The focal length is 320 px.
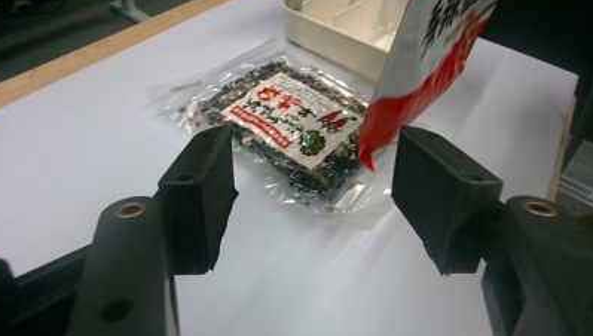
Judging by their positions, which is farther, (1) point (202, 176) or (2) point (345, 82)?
(2) point (345, 82)

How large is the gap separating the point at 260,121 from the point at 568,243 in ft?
0.936

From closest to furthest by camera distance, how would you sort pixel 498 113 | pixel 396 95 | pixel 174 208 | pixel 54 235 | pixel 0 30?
pixel 174 208 < pixel 396 95 < pixel 54 235 < pixel 498 113 < pixel 0 30

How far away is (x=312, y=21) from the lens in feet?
1.309

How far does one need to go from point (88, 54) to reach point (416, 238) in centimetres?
46.7

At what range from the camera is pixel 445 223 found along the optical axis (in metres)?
0.082

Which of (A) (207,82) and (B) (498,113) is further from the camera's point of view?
(B) (498,113)

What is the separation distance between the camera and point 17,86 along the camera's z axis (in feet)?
1.238

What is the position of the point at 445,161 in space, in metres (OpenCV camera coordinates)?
(0.038, -0.002, 0.083)

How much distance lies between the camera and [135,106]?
353mm

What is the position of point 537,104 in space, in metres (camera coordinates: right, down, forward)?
(0.310, -0.081, 0.413)

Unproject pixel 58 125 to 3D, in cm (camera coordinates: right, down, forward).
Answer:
(-24.5, -4.4, 32.8)

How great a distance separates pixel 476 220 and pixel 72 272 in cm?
9.2

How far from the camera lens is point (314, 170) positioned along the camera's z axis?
0.293 m

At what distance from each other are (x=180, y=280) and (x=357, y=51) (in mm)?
312

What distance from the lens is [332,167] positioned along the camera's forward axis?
0.300 metres

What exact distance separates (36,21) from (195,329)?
2.087m

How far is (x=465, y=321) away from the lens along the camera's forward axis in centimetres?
23.9

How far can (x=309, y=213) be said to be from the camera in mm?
286

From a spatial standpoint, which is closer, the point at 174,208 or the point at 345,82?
the point at 174,208

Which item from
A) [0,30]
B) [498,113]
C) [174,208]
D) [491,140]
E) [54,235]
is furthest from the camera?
[0,30]

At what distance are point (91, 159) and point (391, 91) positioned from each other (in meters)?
0.282

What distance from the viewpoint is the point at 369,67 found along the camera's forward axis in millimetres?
394
